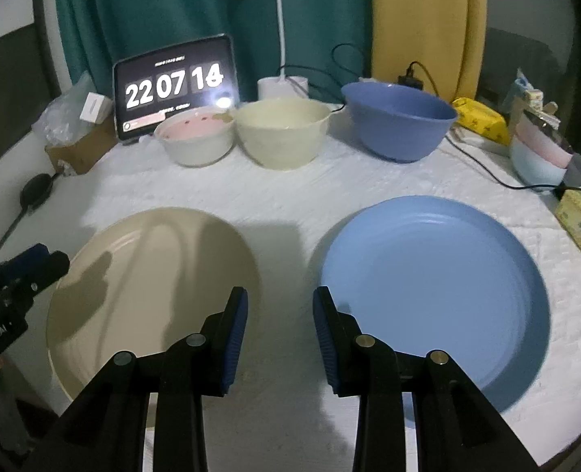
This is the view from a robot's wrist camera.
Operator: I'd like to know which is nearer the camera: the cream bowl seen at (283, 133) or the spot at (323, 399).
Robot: the spot at (323, 399)
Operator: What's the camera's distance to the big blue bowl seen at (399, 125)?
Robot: 24.1 centimeters
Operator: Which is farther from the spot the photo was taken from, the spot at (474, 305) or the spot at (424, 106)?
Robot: the spot at (424, 106)
